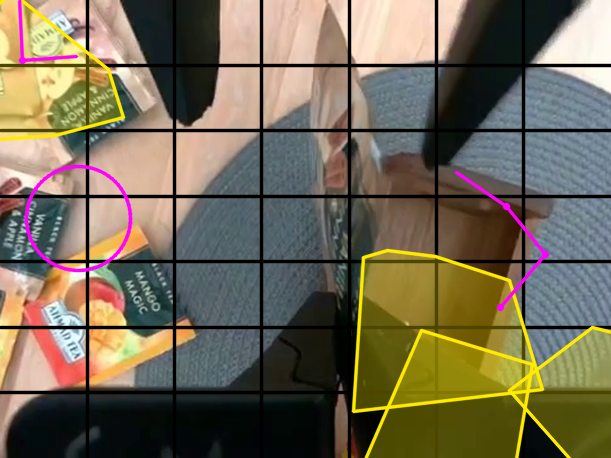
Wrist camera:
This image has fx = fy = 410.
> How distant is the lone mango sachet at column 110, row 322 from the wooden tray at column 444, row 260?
They're about 179 mm apart.
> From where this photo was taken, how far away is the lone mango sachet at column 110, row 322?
About 209 mm from the camera.
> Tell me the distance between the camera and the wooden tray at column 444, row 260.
Somewhere near 224 mm.
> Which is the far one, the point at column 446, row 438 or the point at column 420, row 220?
The point at column 420, row 220 is the farther one.
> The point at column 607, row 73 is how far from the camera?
Close to 241 mm.
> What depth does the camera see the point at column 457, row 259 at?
I'd estimate 223 mm.
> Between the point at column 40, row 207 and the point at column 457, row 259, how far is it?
My estimate is 218 mm.
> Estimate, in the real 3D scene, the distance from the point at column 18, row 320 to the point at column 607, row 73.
352 mm or so.
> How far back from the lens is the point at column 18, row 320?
About 207 mm.
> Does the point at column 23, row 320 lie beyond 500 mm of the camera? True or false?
false
